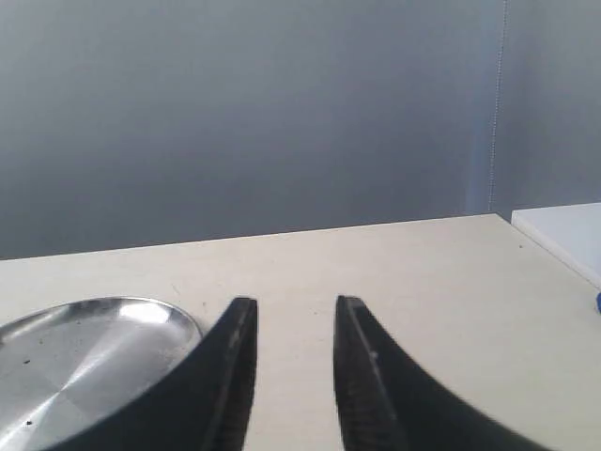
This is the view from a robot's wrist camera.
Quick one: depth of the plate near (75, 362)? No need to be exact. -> It's about 18 inches away.
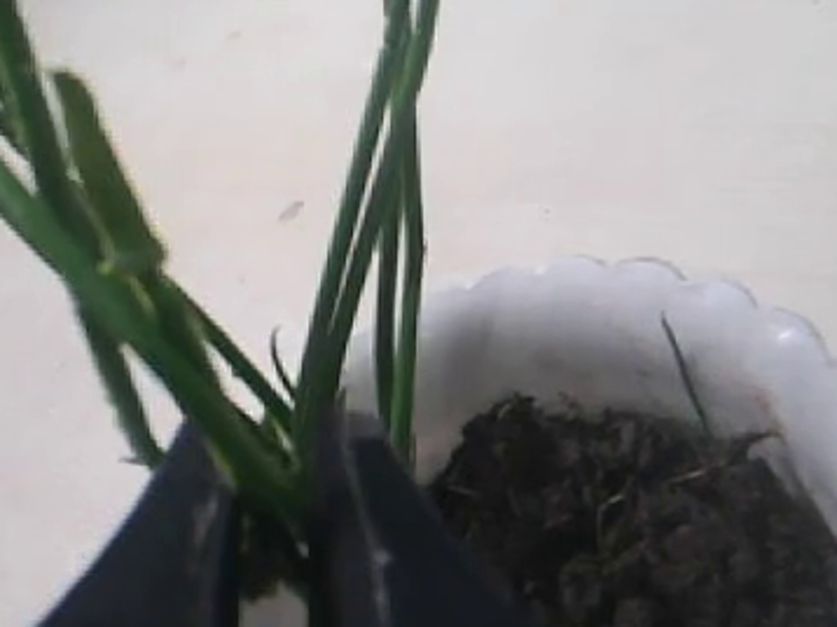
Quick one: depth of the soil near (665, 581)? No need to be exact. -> It's about 7 inches away.
